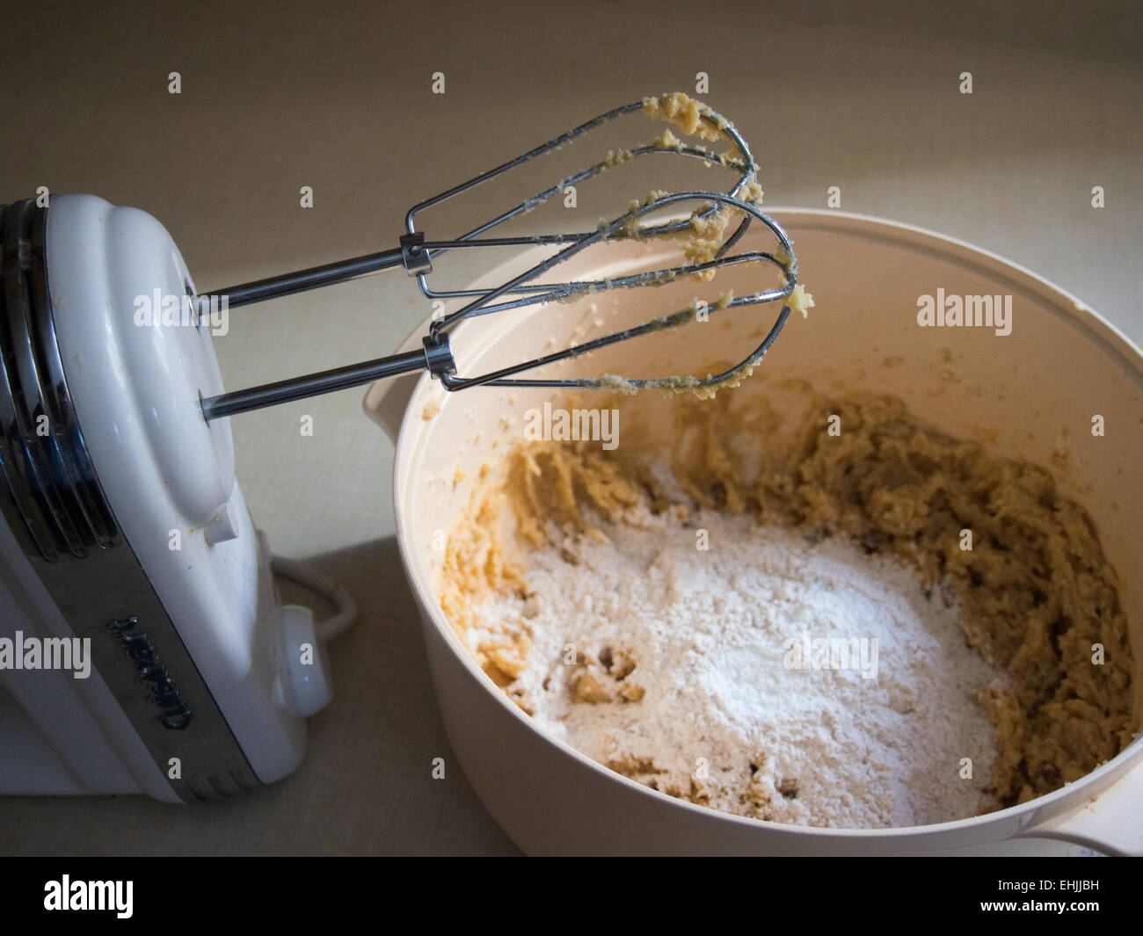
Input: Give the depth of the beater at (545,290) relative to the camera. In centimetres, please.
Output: 47.1 cm
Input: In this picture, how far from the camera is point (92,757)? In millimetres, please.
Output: 515 mm
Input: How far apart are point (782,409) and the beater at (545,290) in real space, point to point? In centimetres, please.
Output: 15.8 cm
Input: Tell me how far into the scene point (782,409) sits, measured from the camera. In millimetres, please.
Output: 600 mm
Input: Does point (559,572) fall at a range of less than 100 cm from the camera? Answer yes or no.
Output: Yes
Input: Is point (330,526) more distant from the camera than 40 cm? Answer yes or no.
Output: Yes
